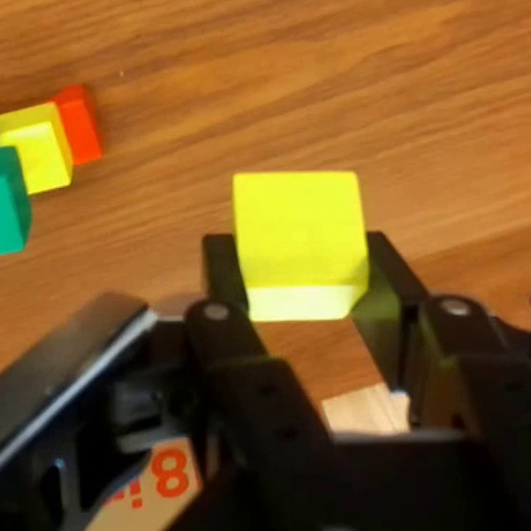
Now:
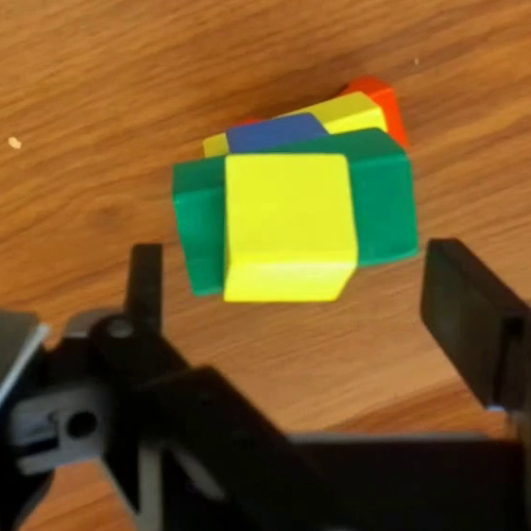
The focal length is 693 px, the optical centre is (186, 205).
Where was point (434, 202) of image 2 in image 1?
[141, 190]
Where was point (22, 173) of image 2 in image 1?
out of view
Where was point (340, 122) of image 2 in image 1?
[10, 134]
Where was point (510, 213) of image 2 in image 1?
[206, 200]
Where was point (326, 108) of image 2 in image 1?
[14, 117]
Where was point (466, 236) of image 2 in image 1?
[171, 218]
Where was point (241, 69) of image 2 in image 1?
out of view
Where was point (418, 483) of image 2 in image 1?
on the gripper
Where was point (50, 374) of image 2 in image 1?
on the gripper
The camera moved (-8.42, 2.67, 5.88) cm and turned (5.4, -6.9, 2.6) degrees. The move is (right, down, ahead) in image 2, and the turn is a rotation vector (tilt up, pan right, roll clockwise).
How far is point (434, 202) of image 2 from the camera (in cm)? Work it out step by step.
Same point in image 1: (141, 190)
Lens distortion: small
With the camera's turn undone = (141, 190) rotated by (-5.4, 6.9, -2.6) degrees = (225, 256)
Disparity in x = 225 - 434 = -209 px
Pixels from centre = 225 - 186 = 39 px
Depth = (focal length * move right - pixels from centre * move ahead) / disparity = (693 * (-8.42) - 39 * 5.88) / (-209) = (-5835.06 - 229.32) / (-209) = -6064.38 / (-209) = 29.0 cm
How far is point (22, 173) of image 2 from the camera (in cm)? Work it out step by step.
Same point in image 1: out of view, so can't triangulate
Estimated depth ~ 29.2 cm
